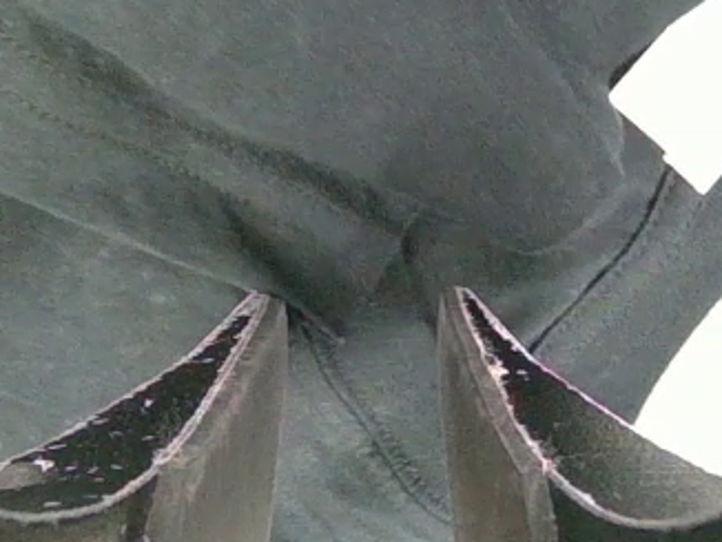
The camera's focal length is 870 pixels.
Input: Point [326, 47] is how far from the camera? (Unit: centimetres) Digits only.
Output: 12.6
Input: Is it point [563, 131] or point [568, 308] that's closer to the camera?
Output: point [563, 131]
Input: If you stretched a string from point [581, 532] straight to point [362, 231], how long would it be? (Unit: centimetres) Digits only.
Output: 9.5
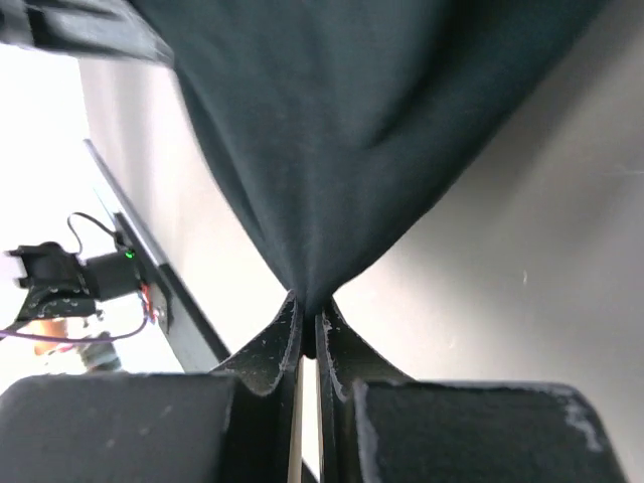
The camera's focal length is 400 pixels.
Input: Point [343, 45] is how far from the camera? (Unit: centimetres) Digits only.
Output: 15.6
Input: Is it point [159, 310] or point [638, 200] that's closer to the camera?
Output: point [638, 200]
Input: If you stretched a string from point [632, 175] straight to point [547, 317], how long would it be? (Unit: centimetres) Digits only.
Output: 5.0
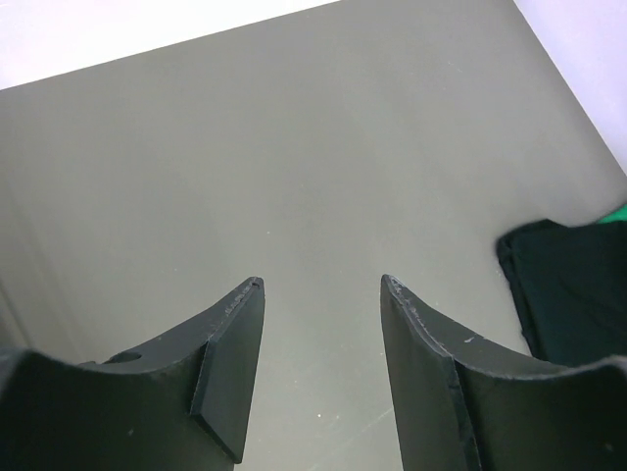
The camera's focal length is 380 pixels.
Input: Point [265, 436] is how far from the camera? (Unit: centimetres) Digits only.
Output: 39.9
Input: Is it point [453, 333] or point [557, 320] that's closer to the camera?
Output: point [453, 333]
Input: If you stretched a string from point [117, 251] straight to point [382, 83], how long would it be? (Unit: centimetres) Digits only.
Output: 41.4
